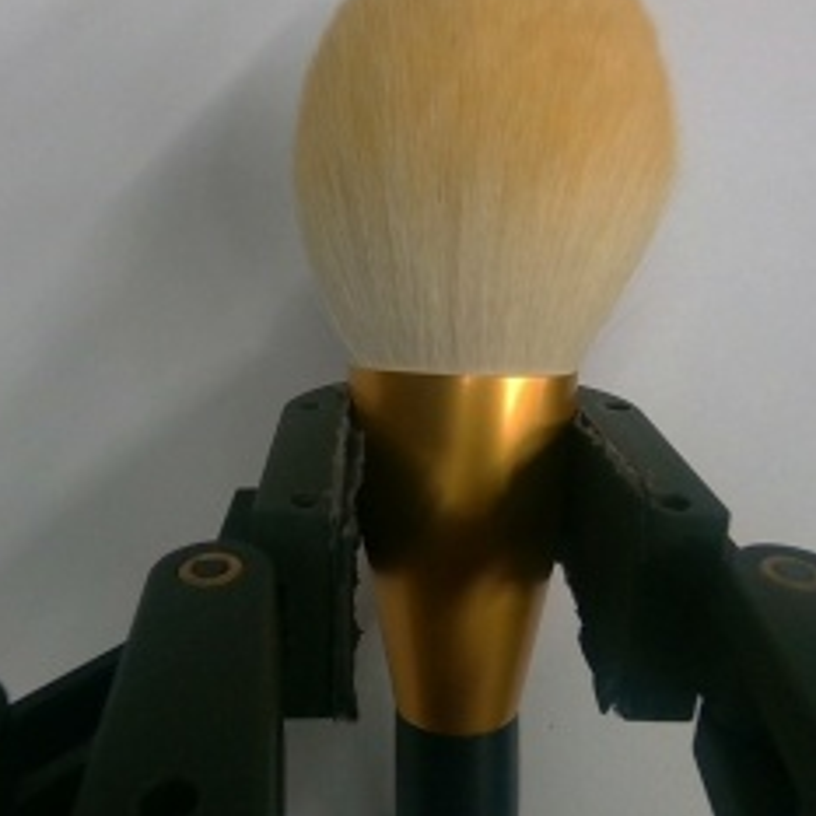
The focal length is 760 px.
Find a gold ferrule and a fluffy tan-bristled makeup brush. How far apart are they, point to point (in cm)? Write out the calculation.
Gold ferrule: at (457, 502), depth: about 8.0 cm
Fluffy tan-bristled makeup brush: at (485, 131), depth: about 6.5 cm
Difference across the image: about 3.4 cm
Depth difference = 8.0 - 6.5 = 1.5 cm
Straight-line distance = sqrt(difference across the image^2 + depth difference^2) = sqrt(3.4^2 + 1.5^2) = 3.7 cm
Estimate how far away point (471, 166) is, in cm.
6.6
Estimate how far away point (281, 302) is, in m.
0.133
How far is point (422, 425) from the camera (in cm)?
7.8
